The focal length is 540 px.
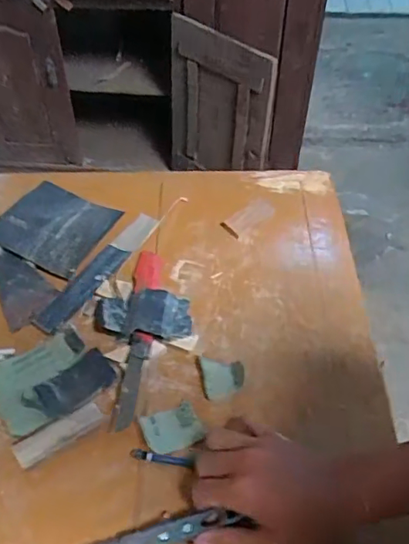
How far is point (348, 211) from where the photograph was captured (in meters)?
1.84

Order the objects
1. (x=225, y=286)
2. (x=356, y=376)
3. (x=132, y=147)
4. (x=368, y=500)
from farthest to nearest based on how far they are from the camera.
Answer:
(x=132, y=147) → (x=225, y=286) → (x=356, y=376) → (x=368, y=500)

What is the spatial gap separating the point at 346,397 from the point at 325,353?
5.3cm

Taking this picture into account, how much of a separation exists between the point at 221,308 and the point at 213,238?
11.0 cm

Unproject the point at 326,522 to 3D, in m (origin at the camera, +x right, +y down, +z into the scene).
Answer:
(0.094, 0.194, 0.454)

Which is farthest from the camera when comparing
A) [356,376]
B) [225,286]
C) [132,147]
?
[132,147]

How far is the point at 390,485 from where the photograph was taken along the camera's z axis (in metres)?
0.44

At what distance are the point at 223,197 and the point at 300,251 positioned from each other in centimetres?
12.8

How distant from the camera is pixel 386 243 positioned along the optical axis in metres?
1.72

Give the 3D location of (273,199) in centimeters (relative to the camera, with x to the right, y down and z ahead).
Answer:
(9.5, -10.1, 74.9)

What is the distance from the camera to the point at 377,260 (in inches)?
66.94

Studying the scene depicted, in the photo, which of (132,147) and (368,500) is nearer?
(368,500)

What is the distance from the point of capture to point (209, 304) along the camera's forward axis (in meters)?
0.64

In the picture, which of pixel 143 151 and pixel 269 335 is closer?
pixel 269 335

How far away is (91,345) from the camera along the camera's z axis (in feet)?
1.98

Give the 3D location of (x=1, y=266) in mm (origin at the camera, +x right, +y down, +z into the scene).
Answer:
(-253, -7, 658)

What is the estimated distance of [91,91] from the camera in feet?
4.74

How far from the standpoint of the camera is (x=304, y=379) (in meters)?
0.59

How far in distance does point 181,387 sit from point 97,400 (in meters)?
0.09

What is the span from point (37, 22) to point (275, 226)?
927mm

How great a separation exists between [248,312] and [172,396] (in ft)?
0.44

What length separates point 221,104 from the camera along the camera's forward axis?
4.089 ft

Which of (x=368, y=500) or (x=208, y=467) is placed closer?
(x=368, y=500)
